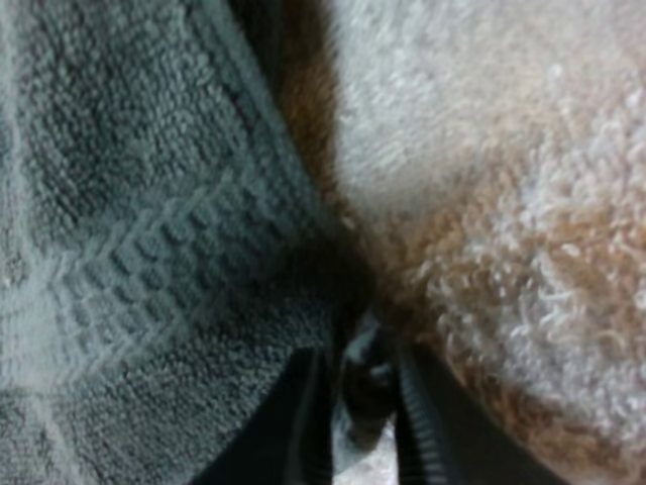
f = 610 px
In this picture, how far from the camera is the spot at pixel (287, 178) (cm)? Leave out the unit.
11.9
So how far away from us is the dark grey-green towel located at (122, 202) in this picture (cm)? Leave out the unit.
12.0
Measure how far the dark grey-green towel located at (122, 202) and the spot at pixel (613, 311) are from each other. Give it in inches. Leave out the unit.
3.5
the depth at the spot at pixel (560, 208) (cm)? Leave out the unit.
9.7
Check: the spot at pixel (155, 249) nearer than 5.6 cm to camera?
nope
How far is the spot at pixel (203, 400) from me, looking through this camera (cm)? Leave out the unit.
13.3
